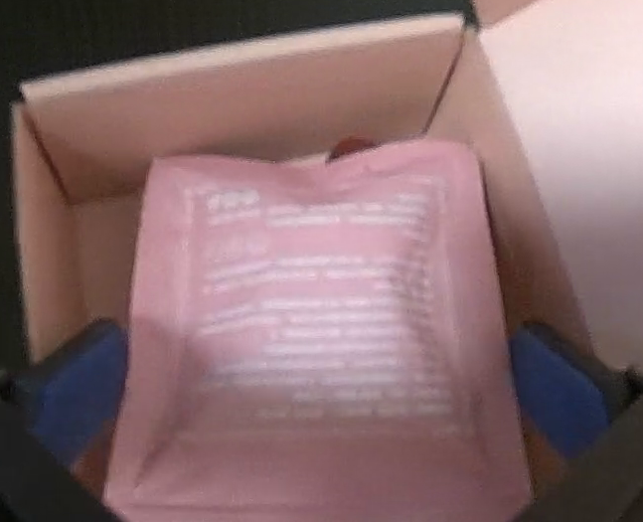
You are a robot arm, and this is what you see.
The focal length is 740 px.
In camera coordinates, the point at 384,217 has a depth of 16.2 cm.
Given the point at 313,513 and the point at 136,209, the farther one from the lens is the point at 136,209.
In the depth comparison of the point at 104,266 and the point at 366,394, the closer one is the point at 366,394.
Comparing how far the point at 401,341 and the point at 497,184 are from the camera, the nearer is the point at 401,341.
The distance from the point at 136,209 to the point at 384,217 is 8.1 cm.
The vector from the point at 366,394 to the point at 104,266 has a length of 9.1 cm.
